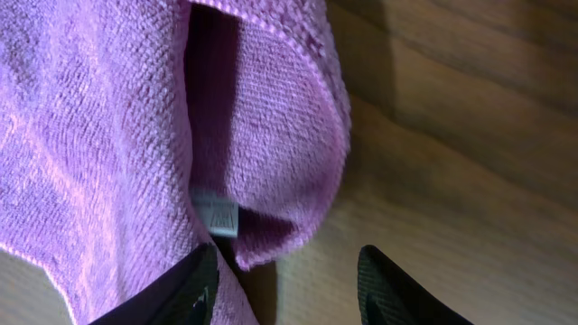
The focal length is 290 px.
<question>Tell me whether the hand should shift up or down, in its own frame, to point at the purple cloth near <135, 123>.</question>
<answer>Shift up.</answer>
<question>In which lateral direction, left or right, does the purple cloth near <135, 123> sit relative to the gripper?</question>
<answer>From what I can see, left.</answer>
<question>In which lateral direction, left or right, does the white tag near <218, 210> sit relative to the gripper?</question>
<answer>From what I can see, left.</answer>
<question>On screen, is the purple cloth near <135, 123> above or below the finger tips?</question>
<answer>In the camera image, the purple cloth near <135, 123> is above the finger tips.</answer>
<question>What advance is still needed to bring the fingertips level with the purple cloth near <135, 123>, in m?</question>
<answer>Close to 0.014 m.</answer>
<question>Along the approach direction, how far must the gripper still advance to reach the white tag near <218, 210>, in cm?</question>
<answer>Roughly 2.3 cm ahead of the tips.</answer>
